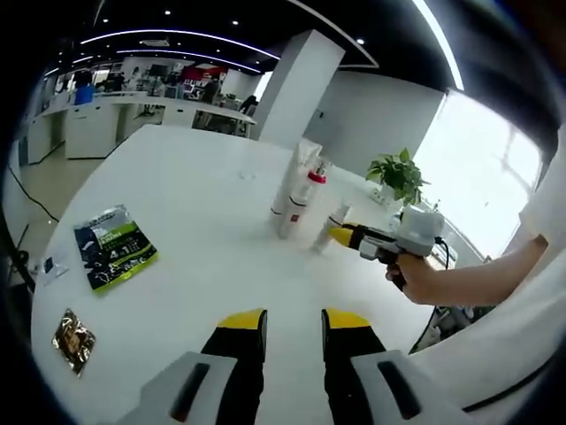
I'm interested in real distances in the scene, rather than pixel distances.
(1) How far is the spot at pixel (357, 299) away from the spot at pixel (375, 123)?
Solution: About 298.0 centimetres apart.
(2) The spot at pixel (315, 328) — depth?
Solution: I'd say 23.0 centimetres.
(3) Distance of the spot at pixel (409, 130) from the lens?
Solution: Roughly 200.6 centimetres from the viewpoint.
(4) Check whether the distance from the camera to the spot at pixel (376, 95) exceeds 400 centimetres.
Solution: no
